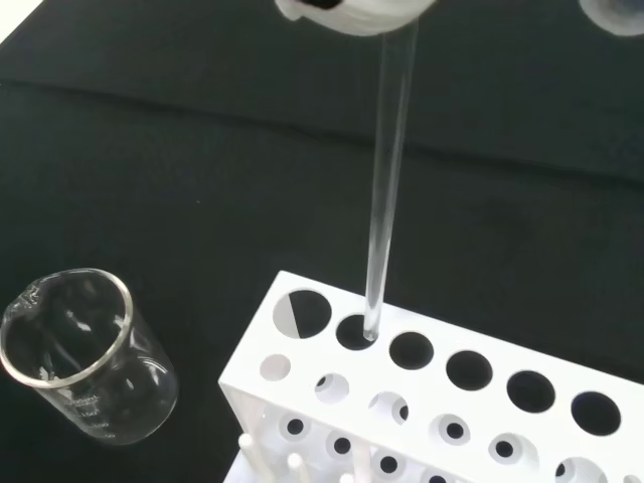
- How far does the camera sit from the spot at pixel (590, 101) (centimetres)? Number only.
= 52.7
- How far does the camera sit from the spot at pixel (53, 350) (centimetres)? Number only.
= 35.8
- How far does the camera sit from the spot at pixel (100, 48) (centimetres)? Number only.
= 62.4
